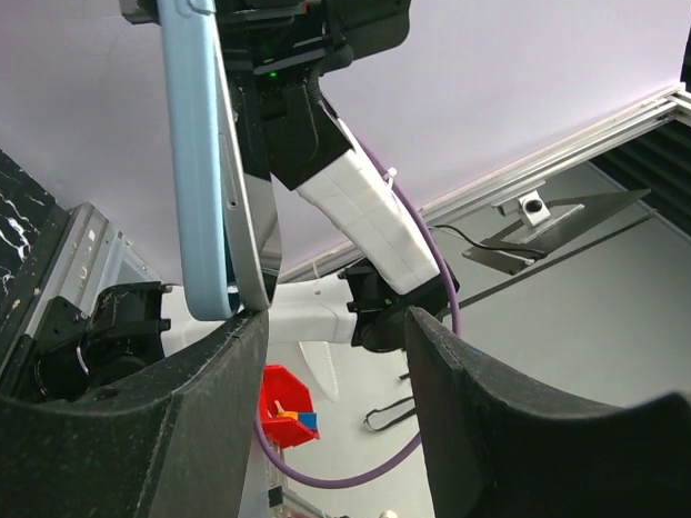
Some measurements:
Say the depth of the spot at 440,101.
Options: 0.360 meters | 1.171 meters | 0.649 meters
0.649 meters
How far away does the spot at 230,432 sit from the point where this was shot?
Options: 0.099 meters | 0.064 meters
0.099 meters
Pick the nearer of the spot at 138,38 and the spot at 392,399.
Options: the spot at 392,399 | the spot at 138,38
the spot at 138,38
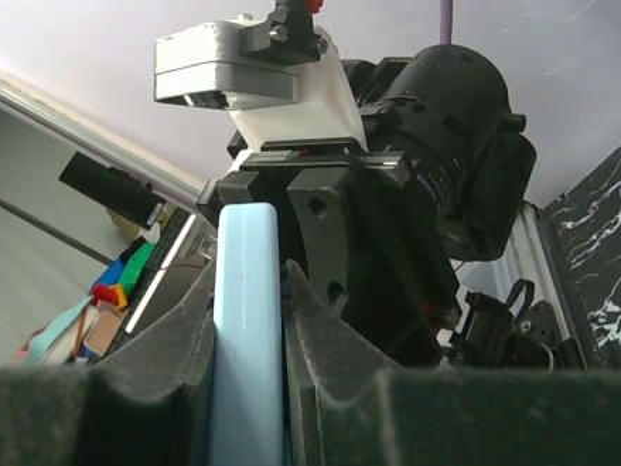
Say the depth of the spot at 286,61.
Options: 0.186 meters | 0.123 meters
0.186 meters
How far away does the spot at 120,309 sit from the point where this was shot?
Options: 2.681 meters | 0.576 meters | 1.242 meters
2.681 meters
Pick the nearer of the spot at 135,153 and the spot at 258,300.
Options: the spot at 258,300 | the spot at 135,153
the spot at 258,300
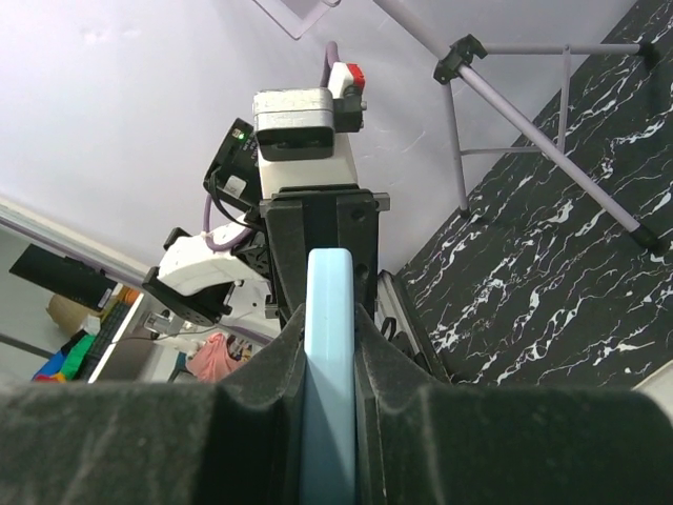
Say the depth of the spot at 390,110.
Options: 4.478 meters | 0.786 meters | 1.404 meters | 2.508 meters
0.786 meters
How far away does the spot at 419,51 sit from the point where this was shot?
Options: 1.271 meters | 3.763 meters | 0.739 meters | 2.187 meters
0.739 meters
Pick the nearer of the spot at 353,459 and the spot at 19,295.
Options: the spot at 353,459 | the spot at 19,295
the spot at 353,459
